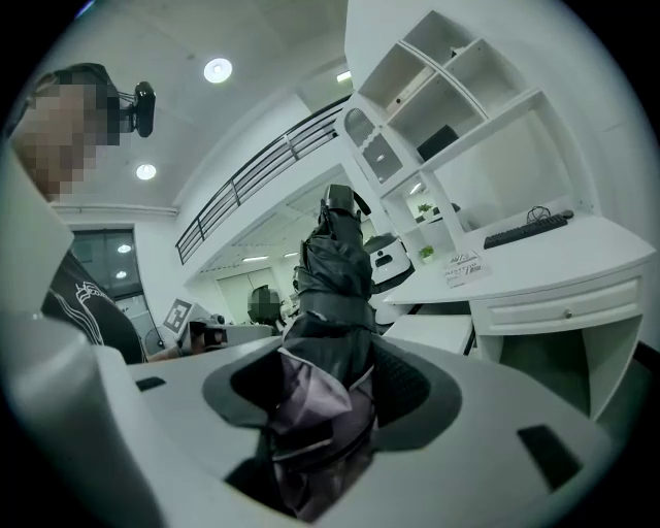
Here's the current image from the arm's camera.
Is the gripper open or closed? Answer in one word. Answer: Closed
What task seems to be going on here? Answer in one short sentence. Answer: The gripper seems to be holding or moving a folded black umbrella.
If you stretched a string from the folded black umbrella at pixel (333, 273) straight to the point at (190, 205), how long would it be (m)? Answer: 5.3 m
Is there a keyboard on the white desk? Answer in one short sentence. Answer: Yes, there is a black keyboard on the white desk.
